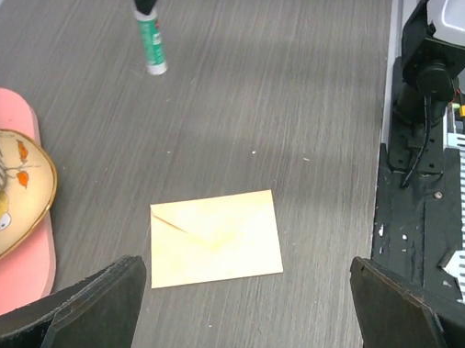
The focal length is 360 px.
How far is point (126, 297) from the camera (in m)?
0.127
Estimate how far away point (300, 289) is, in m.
0.425
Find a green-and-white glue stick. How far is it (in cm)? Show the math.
Position in the image: (147, 22)
Endpoints: (146, 15), (157, 73)
Size in pixels = sqrt((157 - 146)^2 + (73 - 15)^2) = 59 px
Physical size: about 5.4 cm
Depth = focal length * physical size / size in pixels = 360 * 5.4 / 59 = 32.9 cm
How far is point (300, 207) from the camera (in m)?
0.465
